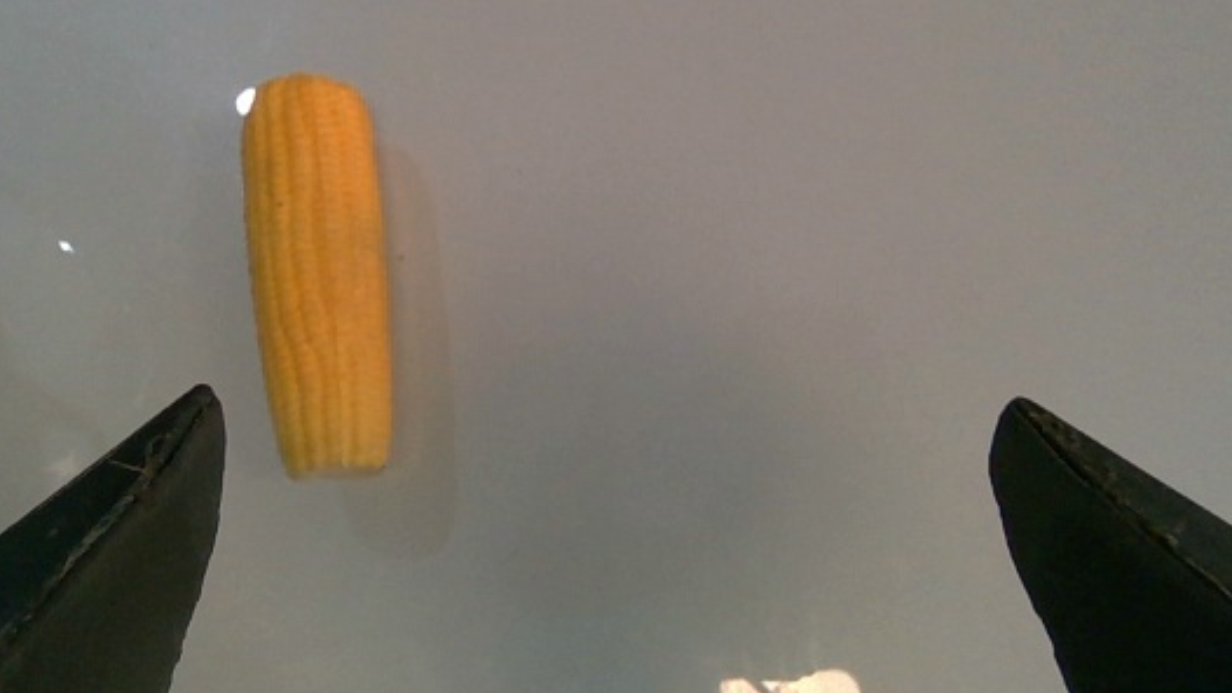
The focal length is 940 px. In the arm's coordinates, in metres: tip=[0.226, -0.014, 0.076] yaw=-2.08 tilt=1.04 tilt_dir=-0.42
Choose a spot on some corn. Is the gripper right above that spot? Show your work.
Corn: at (312, 211)
Going straight down, the gripper lands at: (652, 634)
Error right in the picture ≈ -0.112 m
Error up in the picture ≈ 0.133 m
Picture right, in the arm's axes = (cos(yaw), sin(yaw)) = (cos(-2.08), sin(-2.08)) = (-0.487, -0.873)
Picture up, in the arm's axes = (-sin(yaw), cos(yaw)) = (0.873, -0.487)
Move = error right × picture right + error up × picture up = -0.112 × (-0.487, -0.873) + 0.133 × (0.873, -0.487) = (0.171, 0.033) m
Goal = tip + move = (0.226, -0.014) + (0.171, 0.033) = (0.397, 0.019) m
Distance to move = √(0.171² + 0.033²) = 0.174 m
Lined up (within 0.02 m)? 0.174 ≥ 0.02, so no
